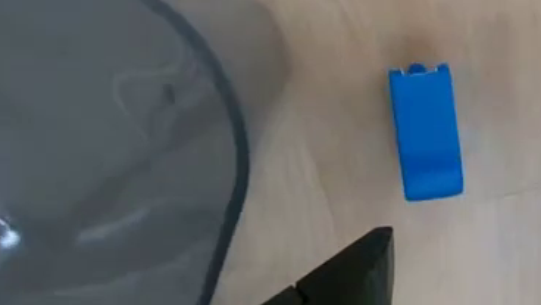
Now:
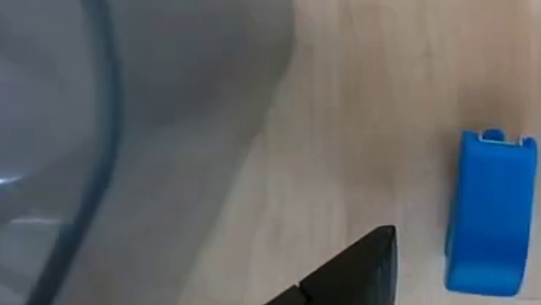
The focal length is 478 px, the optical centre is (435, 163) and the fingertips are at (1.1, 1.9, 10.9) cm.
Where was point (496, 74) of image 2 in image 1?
[402, 17]
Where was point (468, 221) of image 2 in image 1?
[409, 144]
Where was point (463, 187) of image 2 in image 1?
[398, 118]
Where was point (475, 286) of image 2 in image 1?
[428, 193]
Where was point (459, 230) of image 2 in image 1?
[403, 153]
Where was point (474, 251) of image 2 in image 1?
[420, 167]
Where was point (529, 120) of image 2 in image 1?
[440, 48]
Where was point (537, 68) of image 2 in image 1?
[434, 4]
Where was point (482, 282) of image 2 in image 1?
[433, 188]
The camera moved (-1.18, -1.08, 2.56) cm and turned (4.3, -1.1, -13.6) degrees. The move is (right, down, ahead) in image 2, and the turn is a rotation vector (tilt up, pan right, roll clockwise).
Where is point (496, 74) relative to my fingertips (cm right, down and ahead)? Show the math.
Match in image 1: (402, 17)
Lens distortion: small
Without the rotation = (402, 17) rotated by (-4.3, 1.1, 13.6) degrees = (442, 53)
Parallax in x = 442 - 496 = -54 px
Pixels from centre = 442 - 435 = 7 px
Depth = (focal length * move right - pixels from centre * move ahead) / parallax = (478 * (-1.18) - 7 * 2.56) / (-54) = (-564.04 - 17.92) / (-54) = -581.96 / (-54) = 10.8 cm
Right of the camera = (x - centre x) * depth / focal length = (496 - 435) * 10.8 / 478 = 1.4 cm
Down from the camera = (y - centre y) * depth / focal length = (74 - 163) * 10.8 / 478 = -2.0 cm
From the fingertips = (right, down, depth) - fingertips = (1.4, -2.0, 10.8) - (1.1, 1.9, 10.9) = (0.3, -3.9, -0.1) cm
If I closed now, would that point be between the fingertips? no
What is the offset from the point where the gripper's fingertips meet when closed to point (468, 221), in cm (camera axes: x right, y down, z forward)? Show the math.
Match in image 1: (409, 144)
Lens distortion: small
Without the rotation = (409, 144) rotated by (-4.3, 1.1, 13.6) degrees = (419, 175)
Parallax in x = 419 - 468 = -49 px
Pixels from centre = 419 - 435 = -16 px
Depth = (focal length * move right - pixels from centre * move ahead) / parallax = (478 * (-1.18) - (-16) * 2.56) / (-49) = (-564.04 - (-40.96)) / (-49) = -523.08 / (-49) = 10.7 cm
Right of the camera = (x - centre x) * depth / focal length = (468 - 435) * 10.7 / 478 = 0.7 cm
Down from the camera = (y - centre y) * depth / focal length = (221 - 163) * 10.7 / 478 = 1.3 cm
From the fingertips = (right, down, depth) - fingertips = (0.7, 1.3, 10.7) - (1.1, 1.9, 10.9) = (-0.4, -0.6, -0.2) cm
If I closed now, would that point be between the fingertips? yes
